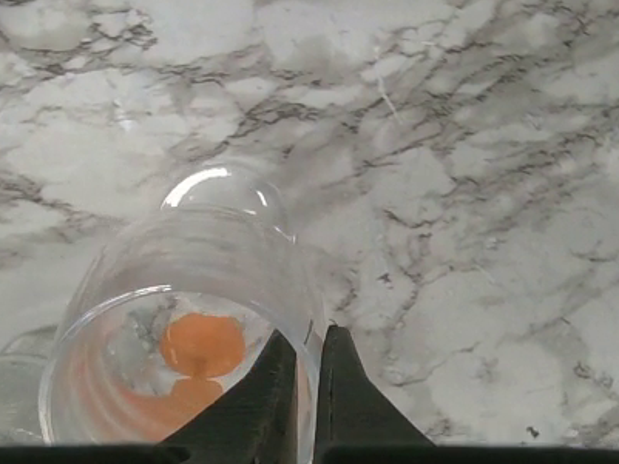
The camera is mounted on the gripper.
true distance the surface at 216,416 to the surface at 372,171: 236 mm
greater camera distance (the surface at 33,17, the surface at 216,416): the surface at 33,17
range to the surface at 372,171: 313 mm
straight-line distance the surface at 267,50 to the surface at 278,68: 10 mm
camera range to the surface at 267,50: 297 mm
